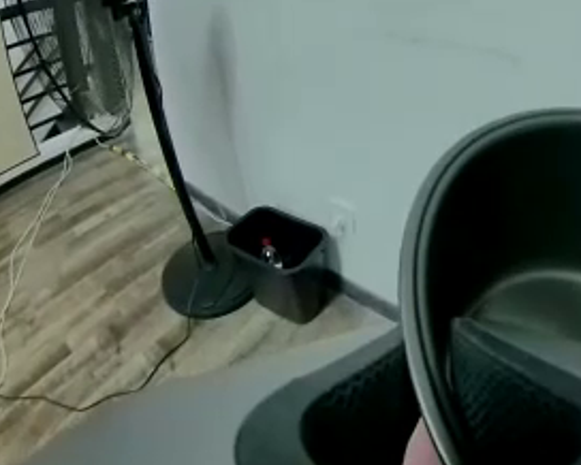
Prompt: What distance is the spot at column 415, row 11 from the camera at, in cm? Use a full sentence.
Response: The distance from the camera to the spot at column 415, row 11 is 46.6 centimetres.

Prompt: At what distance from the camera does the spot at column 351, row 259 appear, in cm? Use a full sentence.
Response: The distance between the lens and the spot at column 351, row 259 is 100.3 centimetres.

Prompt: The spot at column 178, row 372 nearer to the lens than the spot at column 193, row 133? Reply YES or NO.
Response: YES.

